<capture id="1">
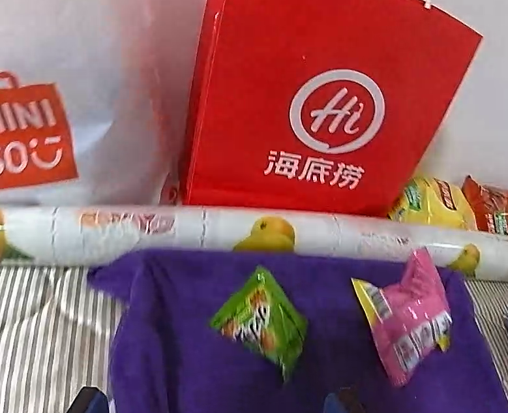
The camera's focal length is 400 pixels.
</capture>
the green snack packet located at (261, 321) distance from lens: 11.2 in
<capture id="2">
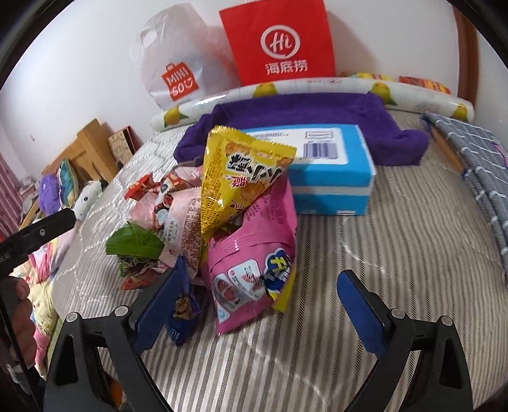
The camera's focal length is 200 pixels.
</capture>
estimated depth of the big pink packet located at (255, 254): 4.4 in
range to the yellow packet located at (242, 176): 5.3 in
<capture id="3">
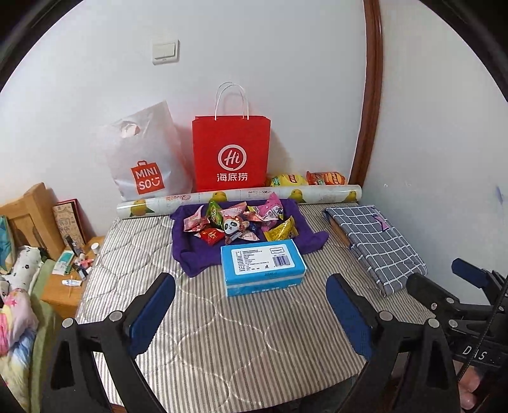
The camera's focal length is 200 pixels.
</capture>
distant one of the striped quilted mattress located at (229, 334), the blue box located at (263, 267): the blue box
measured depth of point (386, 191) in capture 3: 26.1 in
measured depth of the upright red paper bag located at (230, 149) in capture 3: 21.3 in
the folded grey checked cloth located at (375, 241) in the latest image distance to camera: 18.6 in
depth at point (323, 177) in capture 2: 6.0 in
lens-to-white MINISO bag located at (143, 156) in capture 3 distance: 18.1 in
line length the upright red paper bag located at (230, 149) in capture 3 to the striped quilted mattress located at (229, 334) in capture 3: 18.5 in
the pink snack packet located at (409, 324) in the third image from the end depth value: 12.6 in
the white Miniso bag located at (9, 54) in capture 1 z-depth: 8.5 in
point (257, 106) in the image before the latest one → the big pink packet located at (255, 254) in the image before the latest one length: 14.3 in
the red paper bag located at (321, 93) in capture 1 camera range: 12.5 in
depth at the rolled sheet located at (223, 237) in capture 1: 13.0 in
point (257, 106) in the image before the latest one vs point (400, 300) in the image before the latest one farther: point (257, 106) in the image before the latest one
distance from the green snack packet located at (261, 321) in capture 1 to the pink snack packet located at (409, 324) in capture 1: 5.4 in
